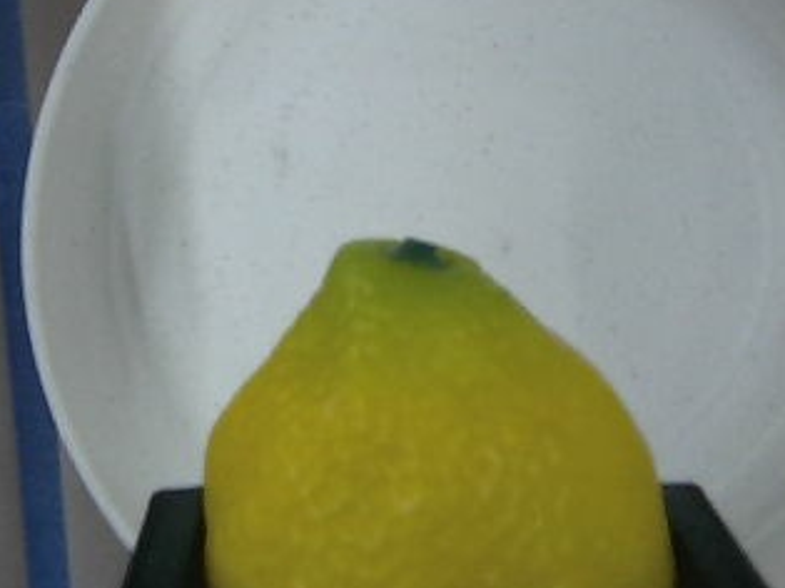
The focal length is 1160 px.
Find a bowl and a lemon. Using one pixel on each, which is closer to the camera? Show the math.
Bowl: pixel (559, 16), depth ~ 24.5 cm
Lemon: pixel (442, 544), depth ~ 12.3 cm
Depths: 12.3 < 24.5
Closer to the camera: lemon
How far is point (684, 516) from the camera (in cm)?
14.2
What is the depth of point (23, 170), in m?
0.26
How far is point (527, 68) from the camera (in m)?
0.25
